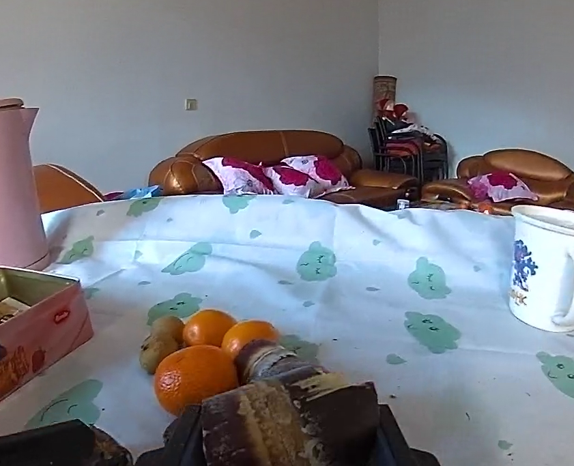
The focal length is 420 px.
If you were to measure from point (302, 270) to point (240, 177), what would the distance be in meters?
2.237

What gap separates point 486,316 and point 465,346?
6.9 cm

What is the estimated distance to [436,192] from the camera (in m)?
3.369

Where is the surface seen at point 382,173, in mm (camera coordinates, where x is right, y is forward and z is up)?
(845, 3666, 545)

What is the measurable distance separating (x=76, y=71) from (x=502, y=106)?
376.6 centimetres

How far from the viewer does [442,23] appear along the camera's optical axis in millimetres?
3973

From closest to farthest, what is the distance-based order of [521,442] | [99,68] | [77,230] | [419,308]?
[521,442], [419,308], [77,230], [99,68]

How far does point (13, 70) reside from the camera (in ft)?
6.647

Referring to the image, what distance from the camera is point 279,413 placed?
0.314 feet

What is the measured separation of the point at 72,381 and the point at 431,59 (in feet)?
15.539

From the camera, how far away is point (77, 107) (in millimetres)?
2392

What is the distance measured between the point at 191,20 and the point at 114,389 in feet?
10.520

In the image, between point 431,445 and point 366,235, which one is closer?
point 431,445

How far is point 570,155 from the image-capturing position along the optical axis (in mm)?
3362

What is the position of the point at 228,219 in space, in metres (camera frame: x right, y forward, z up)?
(-0.071, 0.511, 0.017)

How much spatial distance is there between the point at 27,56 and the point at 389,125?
331.8 centimetres

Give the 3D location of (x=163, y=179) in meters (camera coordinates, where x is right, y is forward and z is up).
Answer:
(-0.817, 2.712, 0.373)

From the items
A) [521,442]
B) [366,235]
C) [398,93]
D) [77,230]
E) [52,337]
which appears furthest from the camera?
[398,93]

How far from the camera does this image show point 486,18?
3.639 m

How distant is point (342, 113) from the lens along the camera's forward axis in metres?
4.268

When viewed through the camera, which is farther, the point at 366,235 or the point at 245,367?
the point at 366,235

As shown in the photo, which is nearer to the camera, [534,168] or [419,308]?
[419,308]

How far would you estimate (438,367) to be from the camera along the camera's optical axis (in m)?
0.261
